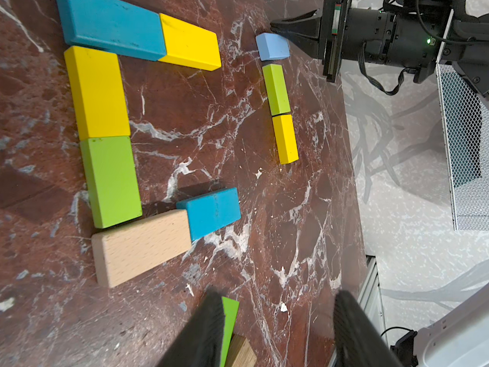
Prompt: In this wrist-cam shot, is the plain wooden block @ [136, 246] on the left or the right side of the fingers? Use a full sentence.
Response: To bring the tool in line with the plain wooden block @ [136, 246], nudge it left.

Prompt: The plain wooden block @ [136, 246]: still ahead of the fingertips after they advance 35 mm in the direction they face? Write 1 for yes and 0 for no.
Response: 1

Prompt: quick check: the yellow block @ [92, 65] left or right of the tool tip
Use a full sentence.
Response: From the hand's current position, the yellow block @ [92, 65] is to the left.

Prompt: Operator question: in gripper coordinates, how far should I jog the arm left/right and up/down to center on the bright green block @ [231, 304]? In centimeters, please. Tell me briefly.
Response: You'd move 4.2 cm left and 12.1 cm down.

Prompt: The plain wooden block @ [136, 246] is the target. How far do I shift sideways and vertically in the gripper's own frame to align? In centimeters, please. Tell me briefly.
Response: It's 9.0 cm left and 3.2 cm down.

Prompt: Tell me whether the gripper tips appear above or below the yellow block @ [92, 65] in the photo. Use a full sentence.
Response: In the photo, the gripper tips are below the yellow block @ [92, 65].

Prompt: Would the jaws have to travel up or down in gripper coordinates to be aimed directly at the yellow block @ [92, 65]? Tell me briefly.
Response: Go up.

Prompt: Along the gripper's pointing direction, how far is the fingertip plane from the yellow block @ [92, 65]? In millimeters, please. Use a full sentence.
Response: The approach-axis offset between the TCP and the yellow block @ [92, 65] is 99 mm.

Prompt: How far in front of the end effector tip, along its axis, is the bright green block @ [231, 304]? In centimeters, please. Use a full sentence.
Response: Moving straight along its axis, the tool tip reaches the level of the bright green block @ [231, 304] after 8.6 cm.

